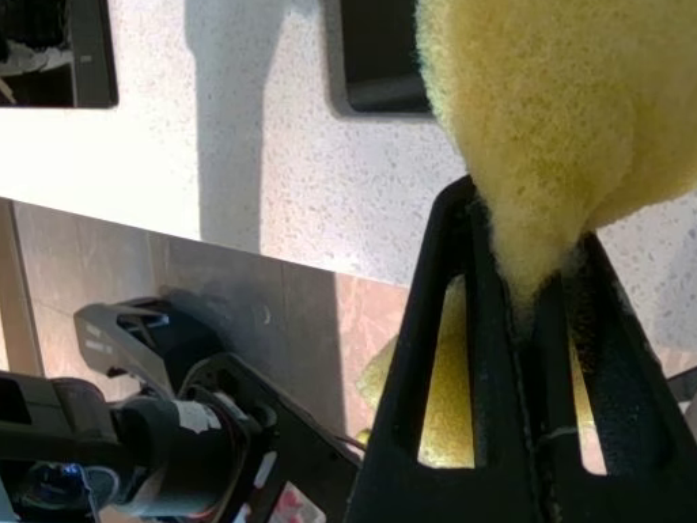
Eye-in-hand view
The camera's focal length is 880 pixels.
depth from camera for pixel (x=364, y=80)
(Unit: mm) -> Pixel (x=364, y=80) sits about 560 mm away.
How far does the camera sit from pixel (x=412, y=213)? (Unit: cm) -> Approximately 50.1 cm.
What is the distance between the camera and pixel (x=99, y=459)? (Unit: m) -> Roughly 0.593 m.
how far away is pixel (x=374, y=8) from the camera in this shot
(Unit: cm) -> It's roughly 55.2 cm from the lens.
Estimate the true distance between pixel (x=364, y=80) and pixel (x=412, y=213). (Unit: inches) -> Around 4.3 in.
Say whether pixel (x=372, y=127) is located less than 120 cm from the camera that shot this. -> Yes
